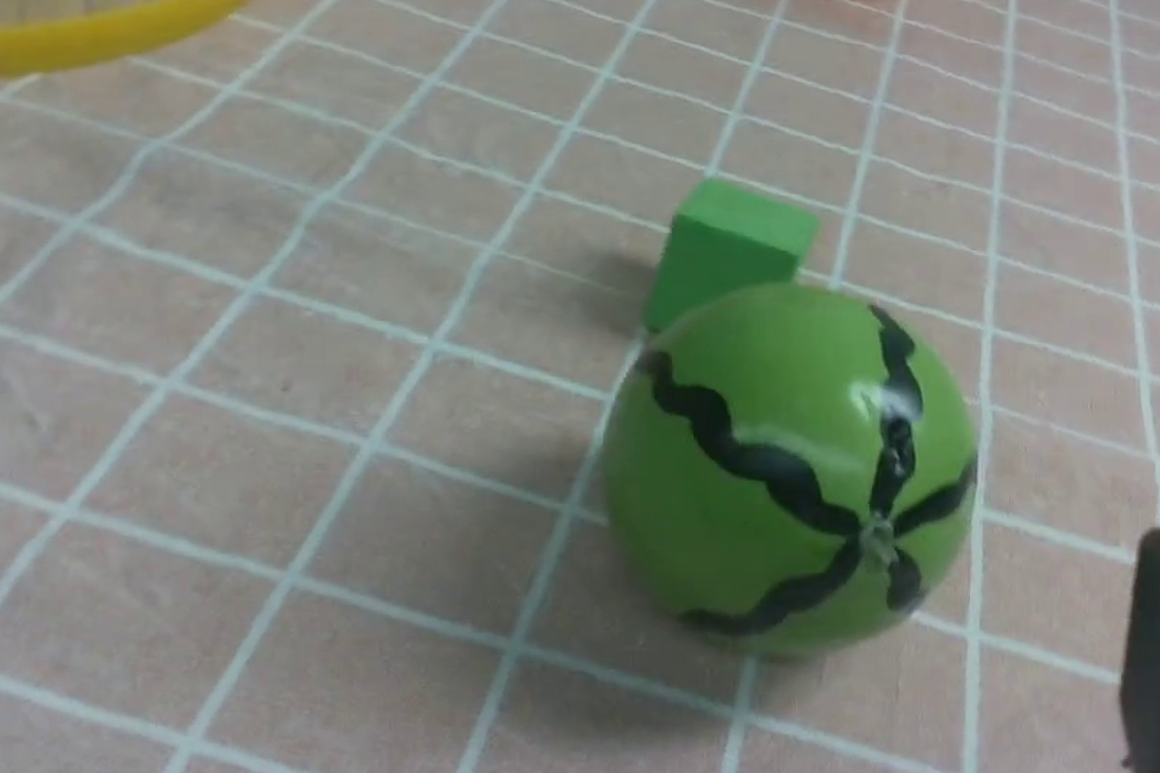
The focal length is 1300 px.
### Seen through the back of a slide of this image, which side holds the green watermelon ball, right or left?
Left.

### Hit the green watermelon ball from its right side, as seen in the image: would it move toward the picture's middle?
Yes.

